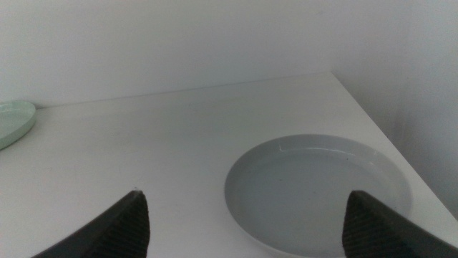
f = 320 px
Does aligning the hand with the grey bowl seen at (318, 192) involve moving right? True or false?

true

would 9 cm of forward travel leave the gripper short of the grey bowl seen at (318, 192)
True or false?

true

